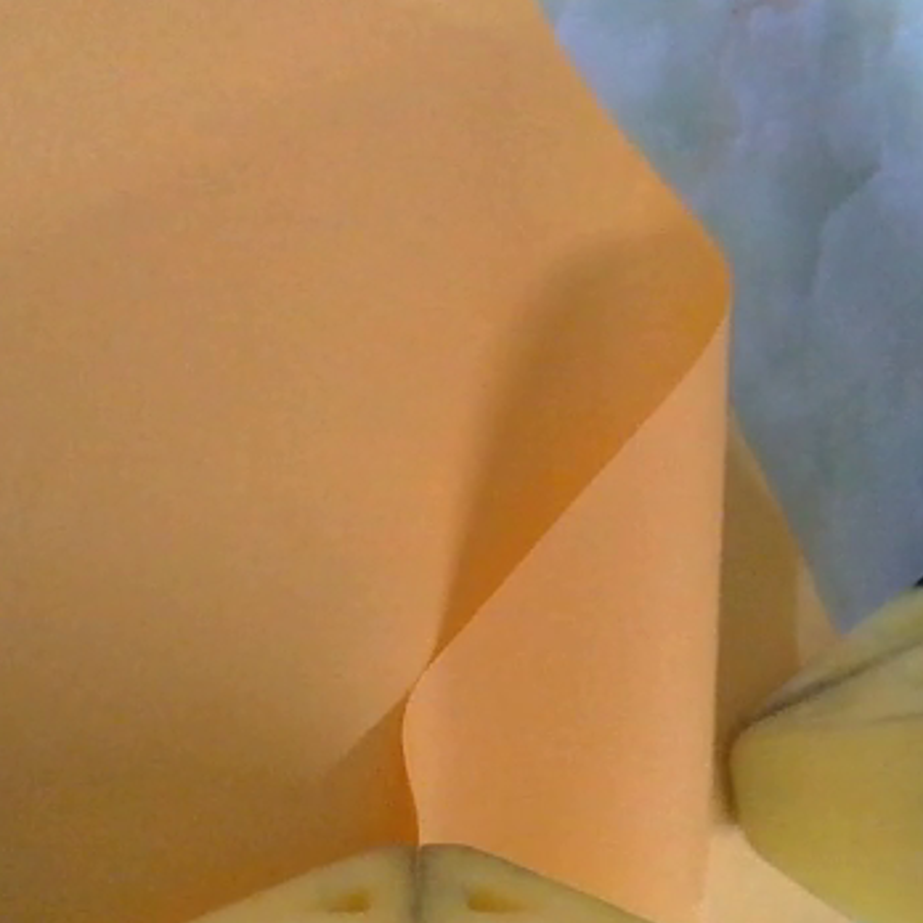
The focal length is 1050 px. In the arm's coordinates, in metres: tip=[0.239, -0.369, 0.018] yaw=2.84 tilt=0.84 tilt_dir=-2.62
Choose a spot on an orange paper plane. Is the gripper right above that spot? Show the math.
Orange paper plane: at (91, 407)
Going straight down, the gripper lands at: (393, 828)
Offset right in the image ≈ -0.030 m
Offset up in the image ≈ 0.037 m
Image right, in the arm's axes = (cos(yaw), sin(yaw)) = (cos(2.84), sin(2.84)) = (-0.955, 0.297)
Image up, in the arm's axes = (-sin(yaw), cos(yaw)) = (-0.297, -0.955)
Move = offset right · image right + offset up · image up = -0.030 · (-0.955, 0.297) + 0.037 · (-0.297, -0.955) = (0.018, -0.044) m
Target = tip + move = (0.239, -0.369) + (0.018, -0.044) = (0.257, -0.413) m
Distance to move = √(0.018² + (-0.044)²) = 0.048 m
Lined up (within 0.02 m)? 0.048 ≥ 0.02, so no
